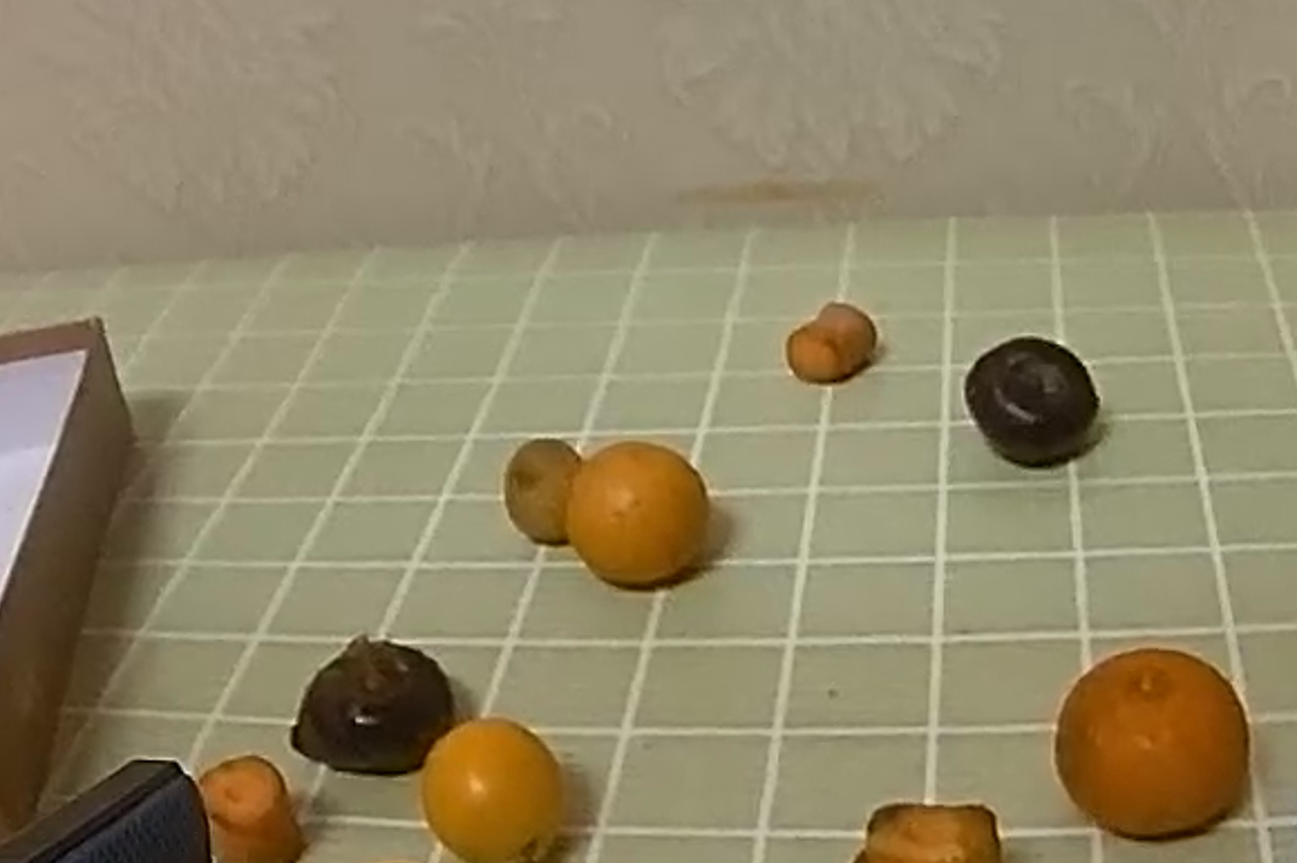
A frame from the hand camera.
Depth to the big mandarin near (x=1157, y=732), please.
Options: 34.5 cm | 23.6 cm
34.5 cm
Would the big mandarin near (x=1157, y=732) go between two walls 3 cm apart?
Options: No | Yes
No
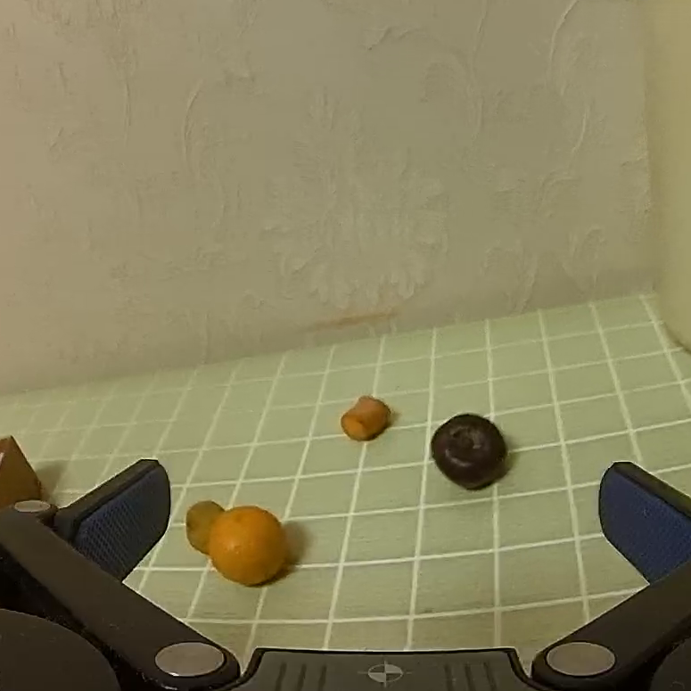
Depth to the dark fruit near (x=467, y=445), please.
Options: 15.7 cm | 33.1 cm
33.1 cm
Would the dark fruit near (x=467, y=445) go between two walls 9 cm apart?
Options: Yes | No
Yes
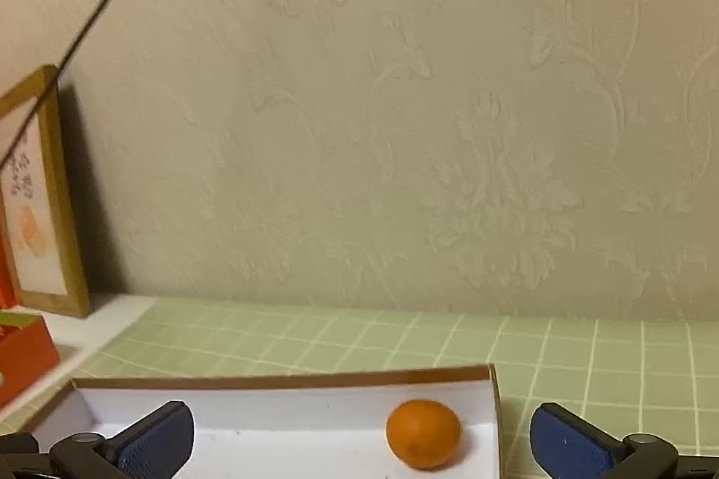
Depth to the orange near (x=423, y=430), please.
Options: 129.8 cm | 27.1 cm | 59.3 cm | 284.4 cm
27.1 cm
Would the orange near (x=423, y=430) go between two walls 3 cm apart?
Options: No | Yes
No
